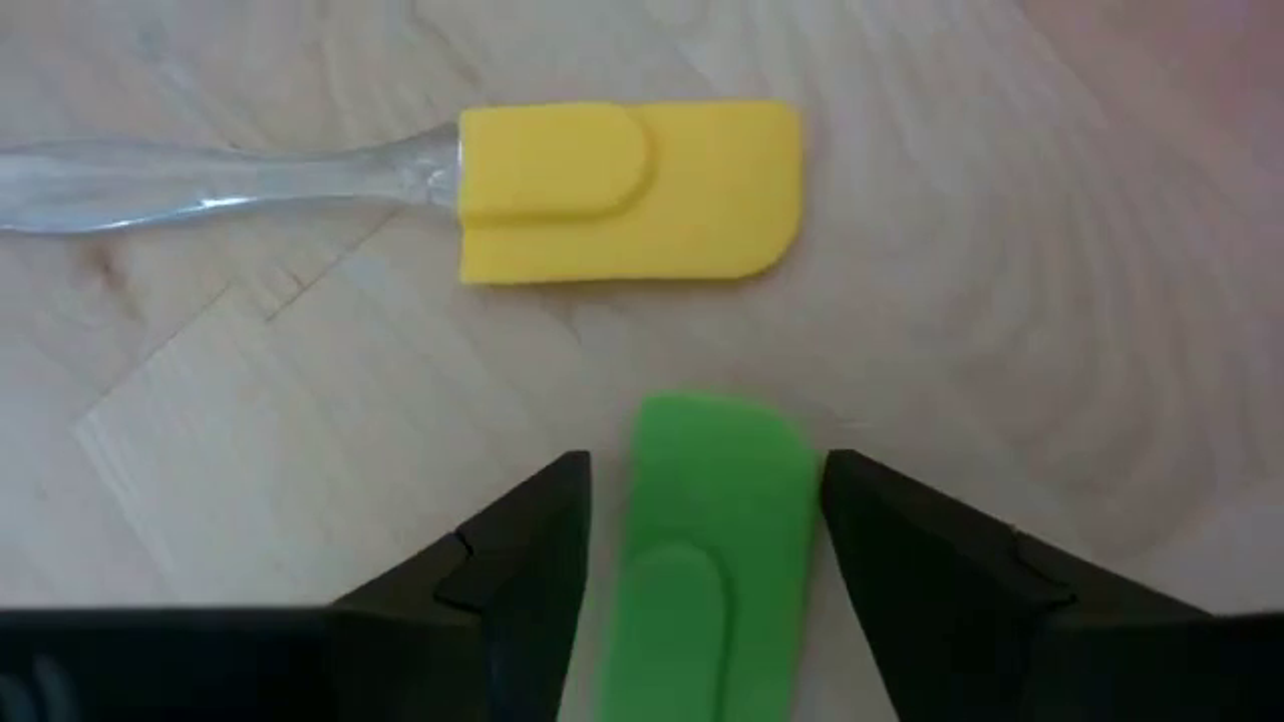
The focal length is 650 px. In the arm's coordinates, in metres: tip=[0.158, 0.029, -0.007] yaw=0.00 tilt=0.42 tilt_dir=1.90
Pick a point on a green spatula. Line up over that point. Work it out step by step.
Green spatula: pixel (725, 532)
Going straight down, the gripper lands at: (708, 469)
Error right in the picture ≈ 0.003 m
Error up in the picture ≈ -0.011 m
Picture right, in the arm's axes = (cos(yaw), sin(yaw)) = (cos(0.00), sin(0.00)) = (1.000, 0.000)
Picture up, in the arm's axes = (-sin(yaw), cos(yaw)) = (0.000, 1.000)
Move = error right · picture right + error up · picture up = 0.003 · (1.000, 0.000) + (-0.011) · (0.000, 1.000) = (0.003, -0.011) m
Target = tip + move = (0.158, 0.029) + (0.003, -0.011) = (0.161, 0.018) m
Length of the move = √(0.003² + (-0.011)²) = 0.011 m
Lined up already (within 0.02 m)? 0.011 < 0.02, so yes
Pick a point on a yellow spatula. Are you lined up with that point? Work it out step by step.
Yellow spatula: pixel (626, 191)
Going straight down, the gripper lands at: (708, 469)
Error right in the picture ≈ -0.015 m
Error up in the picture ≈ 0.050 m
Picture right, in the arm's axes = (cos(yaw), sin(yaw)) = (cos(0.00), sin(0.00)) = (1.000, 0.000)
Picture up, in the arm's axes = (-sin(yaw), cos(yaw)) = (0.000, 1.000)
Move = error right · picture right + error up · picture up = -0.015 · (1.000, 0.000) + 0.050 · (0.000, 1.000) = (-0.015, 0.050) m
Target = tip + move = (0.158, 0.029) + (-0.015, 0.050) = (0.143, 0.079) m
Length of the move = √((-0.015)² + 0.050²) = 0.052 m
Lined up (within 0.02 m)? 0.052 ≥ 0.02, so no
